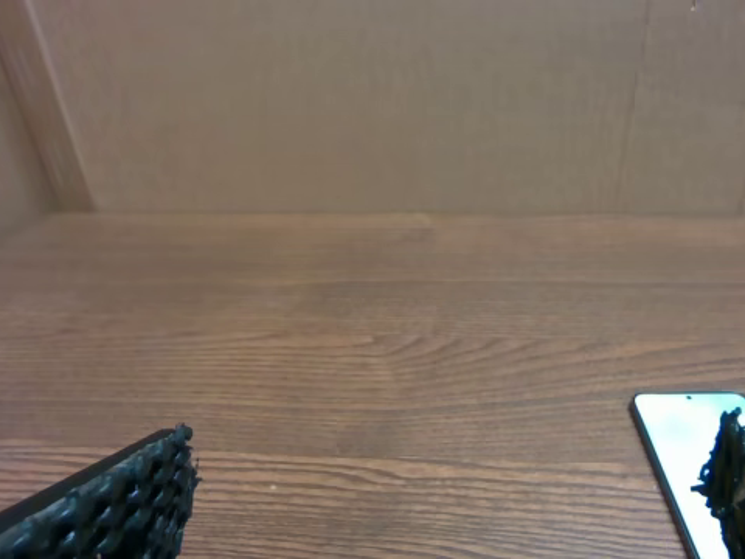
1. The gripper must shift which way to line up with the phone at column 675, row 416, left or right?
right
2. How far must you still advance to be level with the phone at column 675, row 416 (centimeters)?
17.6
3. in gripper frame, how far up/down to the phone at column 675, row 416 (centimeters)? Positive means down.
14.4
